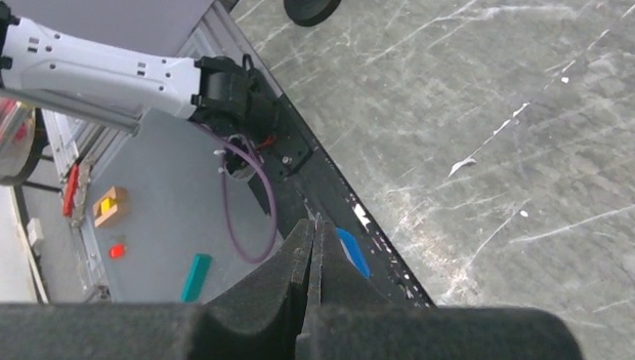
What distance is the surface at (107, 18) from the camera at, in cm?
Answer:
Somewhere near 74.7 centimetres.
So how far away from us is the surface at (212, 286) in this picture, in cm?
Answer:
About 68.1 centimetres.
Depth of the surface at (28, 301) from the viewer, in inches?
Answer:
97.8 inches from the camera.
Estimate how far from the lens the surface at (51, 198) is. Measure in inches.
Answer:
The depth is 106.7 inches.
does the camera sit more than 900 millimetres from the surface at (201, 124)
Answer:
no
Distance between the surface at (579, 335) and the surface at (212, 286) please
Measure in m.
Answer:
I'd say 0.489 metres.
